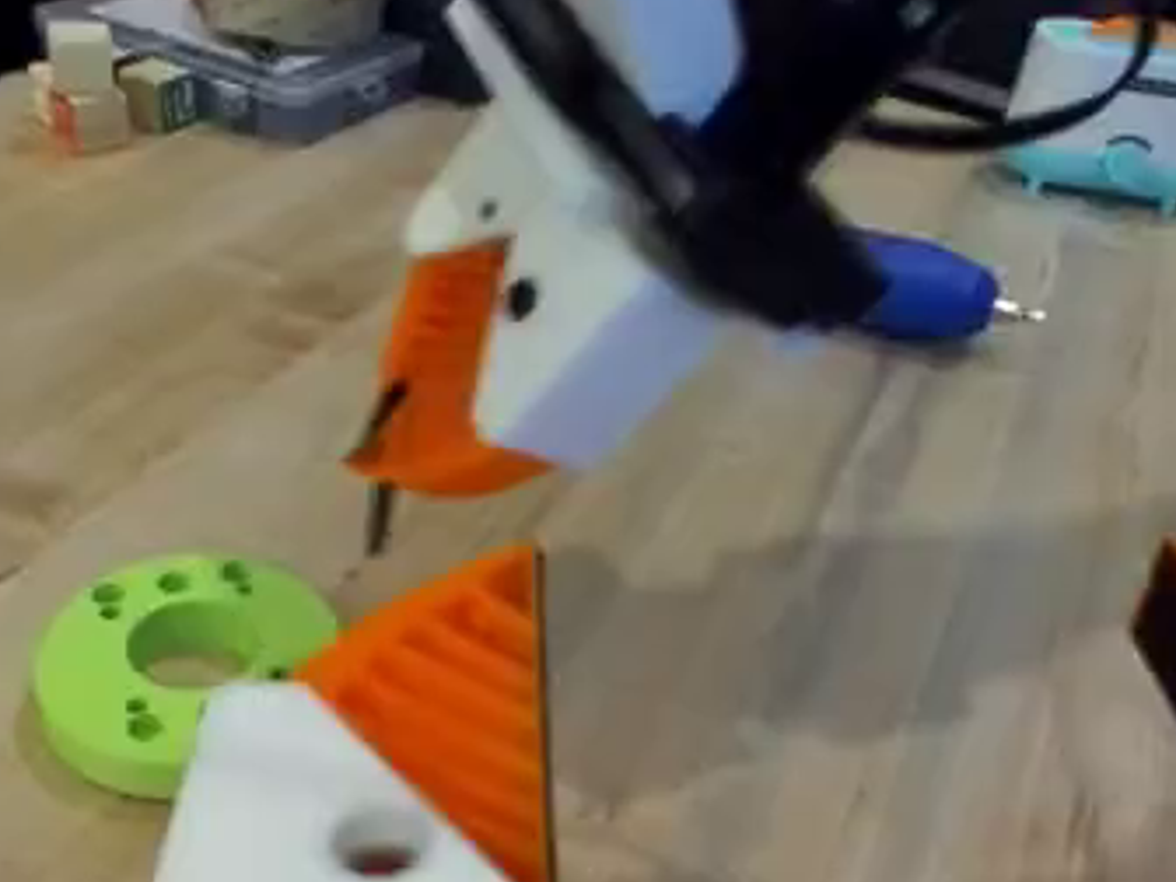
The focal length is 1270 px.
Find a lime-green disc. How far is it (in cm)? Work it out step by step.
Pixel: (190, 621)
Opposite edges: (59, 756), (259, 565)
Size in pixels = sqrt((259 - 59)^2 + (756 - 565)^2) = 277 px
Physical size ≈ 8.4 cm
Depth = focal length * physical size / size in pixels = 1270 * 8.4 / 277 = 38.5 cm
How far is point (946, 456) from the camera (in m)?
0.540
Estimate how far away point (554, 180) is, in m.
0.269
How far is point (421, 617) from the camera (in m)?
0.165
